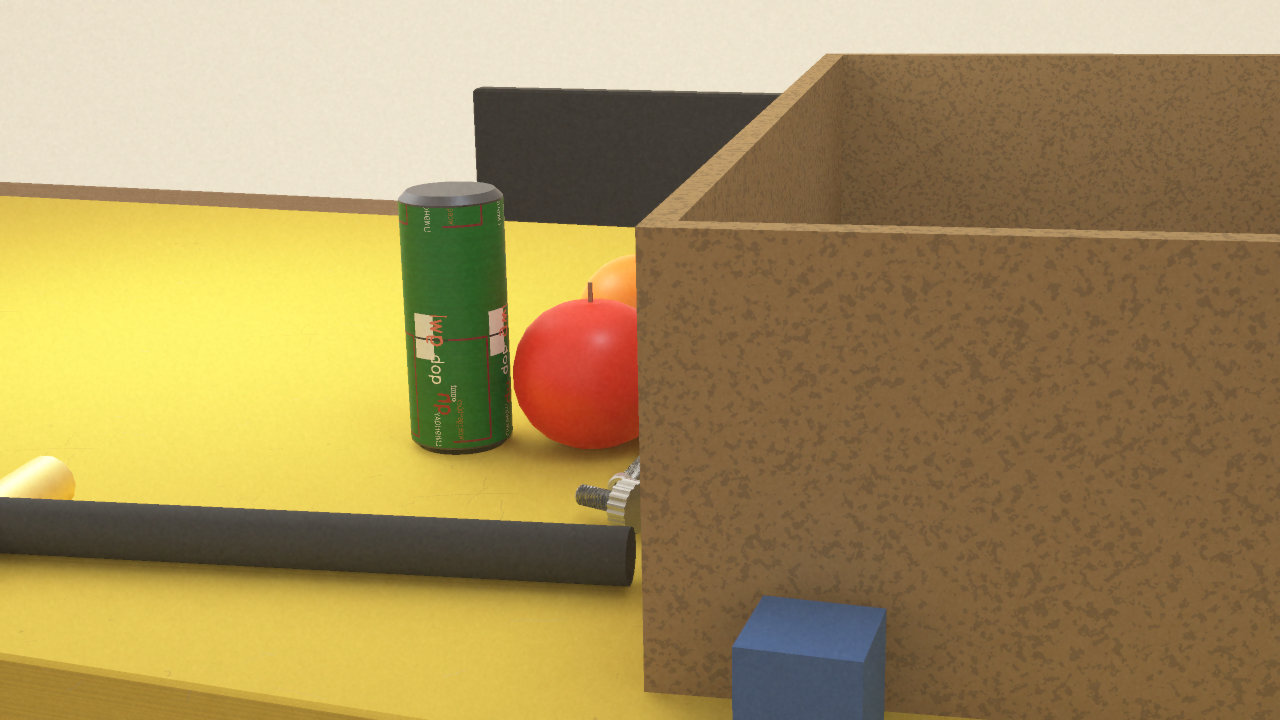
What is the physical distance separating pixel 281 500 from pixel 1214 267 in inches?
18.08

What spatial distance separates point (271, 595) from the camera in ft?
2.298

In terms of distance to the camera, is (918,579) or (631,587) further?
(631,587)

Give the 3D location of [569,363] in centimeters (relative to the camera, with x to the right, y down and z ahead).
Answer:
(-3.5, 0.2, 83.6)

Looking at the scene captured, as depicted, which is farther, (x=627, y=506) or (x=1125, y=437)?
(x=627, y=506)

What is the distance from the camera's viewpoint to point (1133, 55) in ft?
3.537

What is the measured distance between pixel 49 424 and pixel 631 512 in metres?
0.370

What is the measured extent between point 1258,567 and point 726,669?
0.599 feet

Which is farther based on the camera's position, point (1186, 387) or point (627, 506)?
point (627, 506)

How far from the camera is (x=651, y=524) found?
592 millimetres

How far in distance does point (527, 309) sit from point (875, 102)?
0.274 metres

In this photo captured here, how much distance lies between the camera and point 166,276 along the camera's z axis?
129.1 cm

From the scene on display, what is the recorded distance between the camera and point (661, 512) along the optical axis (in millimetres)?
590

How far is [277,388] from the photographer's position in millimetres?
993

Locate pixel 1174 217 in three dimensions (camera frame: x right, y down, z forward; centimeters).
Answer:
(34.6, -9.2, 109.8)

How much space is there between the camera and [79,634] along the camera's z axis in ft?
2.188

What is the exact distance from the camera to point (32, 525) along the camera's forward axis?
732 millimetres

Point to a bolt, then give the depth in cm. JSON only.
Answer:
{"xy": [615, 502], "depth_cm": 75.1}
